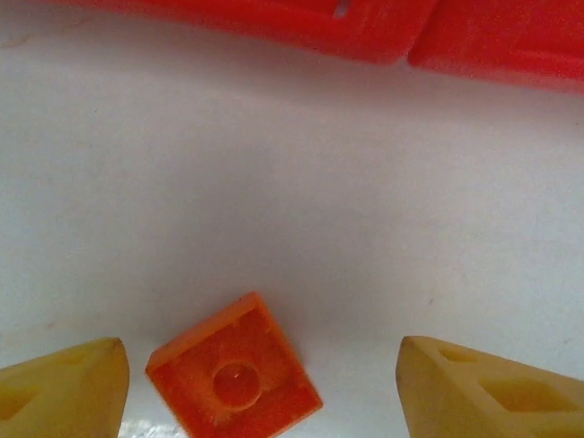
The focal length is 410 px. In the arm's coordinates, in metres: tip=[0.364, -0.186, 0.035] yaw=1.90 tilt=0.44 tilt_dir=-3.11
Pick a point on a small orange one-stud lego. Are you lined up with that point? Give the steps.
Small orange one-stud lego: at (234, 384)
Going straight down, the gripper lands at: (258, 347)
Error right in the image ≈ -0.006 m
Error up in the image ≈ -0.008 m
Image right, in the arm's axes = (cos(yaw), sin(yaw)) = (cos(1.90), sin(1.90)) = (-0.323, 0.946)
Image up, in the arm's axes = (-sin(yaw), cos(yaw)) = (-0.946, -0.323)
Move = error right · image right + error up · image up = -0.006 · (-0.323, 0.946) + (-0.008) · (-0.946, -0.323) = (0.010, -0.003) m
New position = tip + move = (0.364, -0.186) + (0.010, -0.003) = (0.374, -0.189) m
Distance to move = √(0.010² + (-0.003)²) = 0.010 m
Lined up (within 0.02 m)? 0.010 < 0.02, so yes
